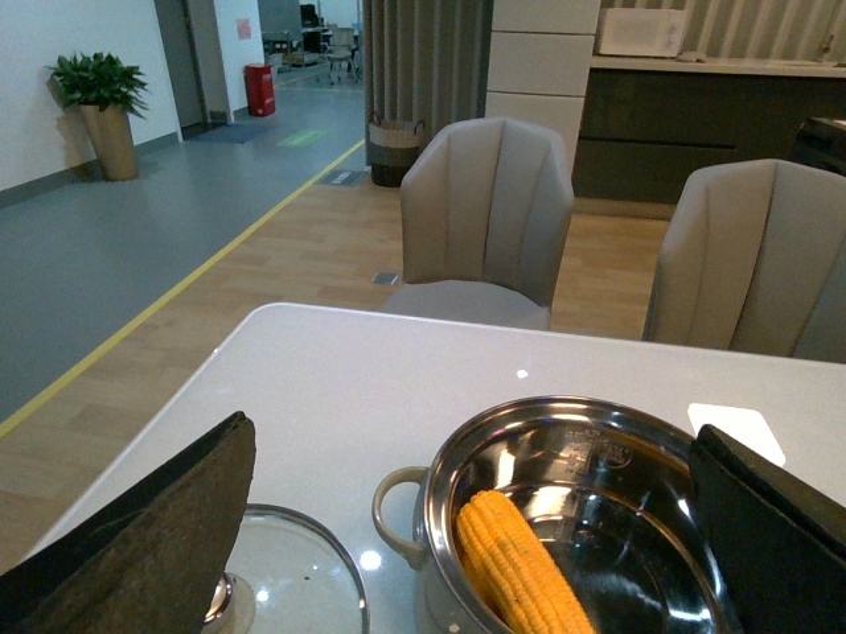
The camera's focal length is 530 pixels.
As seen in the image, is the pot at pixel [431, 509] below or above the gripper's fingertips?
In the image, the pot at pixel [431, 509] is below the gripper's fingertips.
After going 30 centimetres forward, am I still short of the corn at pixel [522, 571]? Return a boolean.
False
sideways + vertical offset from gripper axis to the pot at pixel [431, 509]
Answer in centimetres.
The sideways and vertical offset from the gripper's axis to the pot at pixel [431, 509] is 0.3 centimetres left and 21.8 centimetres down.
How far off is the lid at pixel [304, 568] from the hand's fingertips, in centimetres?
Close to 41.7 centimetres.
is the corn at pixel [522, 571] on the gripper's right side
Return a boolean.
True
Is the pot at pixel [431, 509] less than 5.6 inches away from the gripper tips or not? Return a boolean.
False
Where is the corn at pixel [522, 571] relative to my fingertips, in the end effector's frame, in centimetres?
Move the gripper 5.7 centimetres right, 24.1 centimetres down and 13.9 centimetres forward.
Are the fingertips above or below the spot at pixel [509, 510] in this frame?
The fingertips appear above the spot at pixel [509, 510] in the frame.
